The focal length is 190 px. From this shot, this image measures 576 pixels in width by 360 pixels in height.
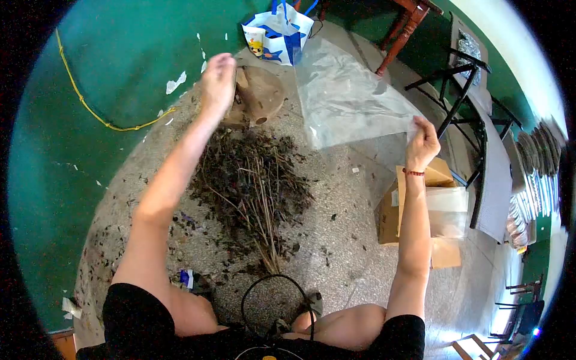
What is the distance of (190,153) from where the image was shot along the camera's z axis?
253mm

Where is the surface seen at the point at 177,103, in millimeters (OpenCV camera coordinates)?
(-544, -397, 696)

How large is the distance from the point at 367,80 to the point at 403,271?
1.406ft

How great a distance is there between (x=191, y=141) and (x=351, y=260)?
642mm

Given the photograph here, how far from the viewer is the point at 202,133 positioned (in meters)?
0.26

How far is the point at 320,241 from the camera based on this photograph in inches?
25.18

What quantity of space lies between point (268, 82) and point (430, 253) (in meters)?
0.87

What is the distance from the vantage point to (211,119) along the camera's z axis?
254 mm

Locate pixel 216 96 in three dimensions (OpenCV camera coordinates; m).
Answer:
(-0.116, -0.140, 0.245)

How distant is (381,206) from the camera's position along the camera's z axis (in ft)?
2.27

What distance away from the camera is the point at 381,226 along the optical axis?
2.214 feet

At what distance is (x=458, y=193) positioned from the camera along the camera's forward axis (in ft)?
1.49

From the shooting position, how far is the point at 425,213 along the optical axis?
11.27 inches

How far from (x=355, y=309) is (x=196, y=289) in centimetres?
49.7

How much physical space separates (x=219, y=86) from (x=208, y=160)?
349 mm

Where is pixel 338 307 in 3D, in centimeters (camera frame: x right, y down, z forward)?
(17.5, 44.7, 56.6)

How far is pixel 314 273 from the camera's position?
59.7 centimetres
